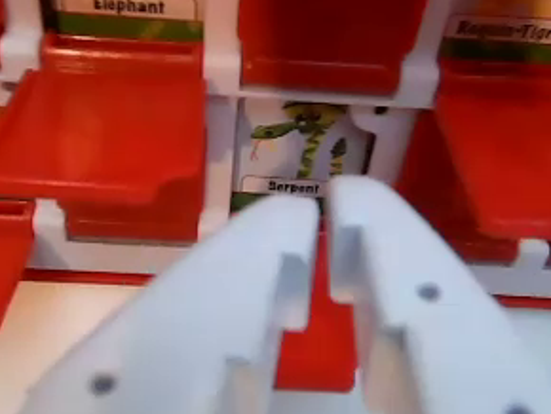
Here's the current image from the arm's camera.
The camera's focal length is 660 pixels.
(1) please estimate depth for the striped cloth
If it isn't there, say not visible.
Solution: not visible
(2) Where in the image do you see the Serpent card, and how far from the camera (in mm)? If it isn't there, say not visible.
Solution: (x=295, y=152), 125 mm
